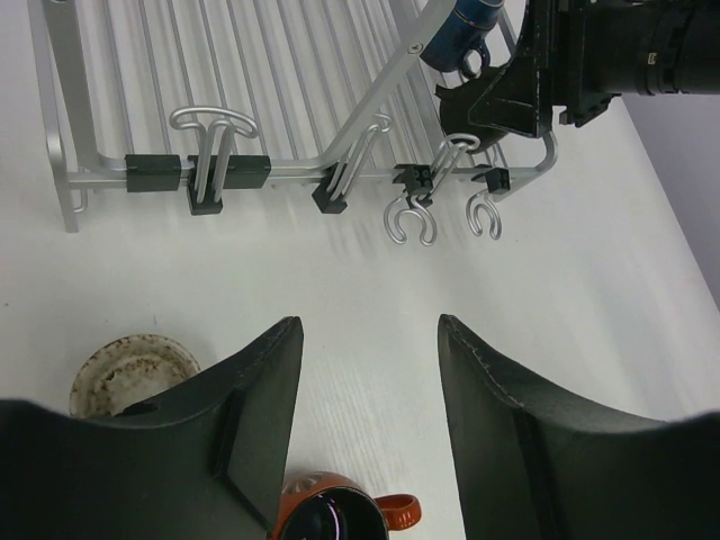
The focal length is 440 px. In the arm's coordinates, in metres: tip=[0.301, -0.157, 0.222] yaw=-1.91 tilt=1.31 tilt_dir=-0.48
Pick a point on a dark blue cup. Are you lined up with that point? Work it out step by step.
Dark blue cup: at (470, 21)
Going straight down, the gripper lands at: (246, 397)
Offset right in the picture ≈ 0.145 m
Offset up in the picture ≈ 0.331 m
Picture right, in the arm's axes = (cos(yaw), sin(yaw)) = (cos(-1.91), sin(-1.91)) = (-0.333, -0.943)
Picture up, in the arm's axes = (-sin(yaw), cos(yaw)) = (0.943, -0.333)
Move = offset right * picture right + offset up * picture up = 0.145 * (-0.333, -0.943) + 0.331 * (0.943, -0.333) = (0.264, -0.247) m
Target = tip + move = (0.301, -0.157) + (0.264, -0.247) = (0.565, -0.404) m
Length of the move = sqrt(0.264^2 + (-0.247)^2) = 0.362 m
Lined up (within 0.02 m)? 0.362 >= 0.02, so no
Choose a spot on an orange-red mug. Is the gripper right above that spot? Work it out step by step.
Orange-red mug: at (323, 505)
Going straight down, the gripper lands at: (246, 397)
Offset right in the picture ≈ 0.055 m
Offset up in the picture ≈ -0.071 m
Picture right, in the arm's axes = (cos(yaw), sin(yaw)) = (cos(-1.91), sin(-1.91)) = (-0.333, -0.943)
Picture up, in the arm's axes = (-sin(yaw), cos(yaw)) = (0.943, -0.333)
Move = offset right * picture right + offset up * picture up = 0.055 * (-0.333, -0.943) + (-0.071) * (0.943, -0.333) = (-0.085, -0.028) m
Target = tip + move = (0.301, -0.157) + (-0.085, -0.028) = (0.216, -0.185) m
Length of the move = sqrt((-0.085)^2 + (-0.028)^2) = 0.089 m
Lined up (within 0.02 m)? 0.089 >= 0.02, so no
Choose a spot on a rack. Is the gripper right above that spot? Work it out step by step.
Rack: at (313, 92)
Going straight down, the gripper lands at: (246, 397)
Offset right in the picture ≈ 0.030 m
Offset up in the picture ≈ 0.294 m
Picture right, in the arm's axes = (cos(yaw), sin(yaw)) = (cos(-1.91), sin(-1.91)) = (-0.333, -0.943)
Picture up, in the arm's axes = (-sin(yaw), cos(yaw)) = (0.943, -0.333)
Move = offset right * picture right + offset up * picture up = 0.030 * (-0.333, -0.943) + 0.294 * (0.943, -0.333) = (0.267, -0.126) m
Target = tip + move = (0.301, -0.157) + (0.267, -0.126) = (0.568, -0.283) m
Length of the move = sqrt(0.267^2 + (-0.126)^2) = 0.295 m
Lined up (within 0.02 m)? 0.295 >= 0.02, so no
